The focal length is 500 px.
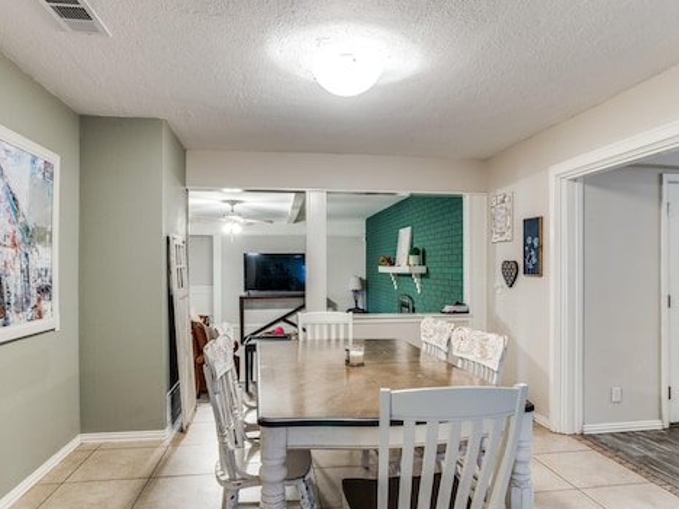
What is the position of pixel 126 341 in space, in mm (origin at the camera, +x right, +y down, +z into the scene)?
(-1552, 635, 3670)

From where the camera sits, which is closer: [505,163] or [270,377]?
[270,377]

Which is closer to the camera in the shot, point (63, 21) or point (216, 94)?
point (63, 21)

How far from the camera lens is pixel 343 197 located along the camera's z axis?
644 cm

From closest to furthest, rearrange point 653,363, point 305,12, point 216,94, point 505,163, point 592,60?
point 305,12, point 592,60, point 216,94, point 653,363, point 505,163

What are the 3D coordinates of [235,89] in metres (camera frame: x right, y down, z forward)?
(-0.65, -1.03, 3.12)

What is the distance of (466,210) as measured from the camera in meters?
5.20

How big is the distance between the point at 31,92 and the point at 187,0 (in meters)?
1.43

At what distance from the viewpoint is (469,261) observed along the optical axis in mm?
5137

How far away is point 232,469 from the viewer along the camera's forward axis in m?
2.02

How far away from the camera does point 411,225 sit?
708cm

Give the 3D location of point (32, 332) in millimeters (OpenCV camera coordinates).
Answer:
(-1765, 450, 2896)

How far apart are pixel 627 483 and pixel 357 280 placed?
257 inches

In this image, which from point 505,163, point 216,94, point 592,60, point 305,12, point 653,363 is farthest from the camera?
point 505,163

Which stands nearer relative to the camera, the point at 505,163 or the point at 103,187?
the point at 103,187

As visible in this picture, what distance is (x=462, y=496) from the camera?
157 cm

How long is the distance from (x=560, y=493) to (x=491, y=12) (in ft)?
8.34

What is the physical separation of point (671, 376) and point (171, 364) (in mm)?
3960

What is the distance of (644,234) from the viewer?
154 inches

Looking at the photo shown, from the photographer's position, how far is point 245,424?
8.81 feet

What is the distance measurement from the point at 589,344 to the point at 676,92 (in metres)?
1.94

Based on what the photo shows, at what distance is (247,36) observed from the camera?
2411 millimetres

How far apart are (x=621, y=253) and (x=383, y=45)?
8.64 ft
